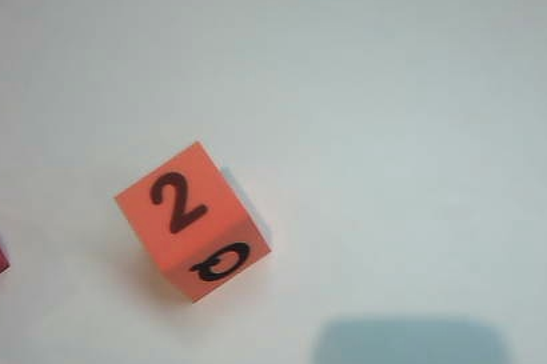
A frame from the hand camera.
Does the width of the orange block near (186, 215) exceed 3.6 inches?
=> No
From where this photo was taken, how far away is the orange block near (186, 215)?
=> 11.3 inches
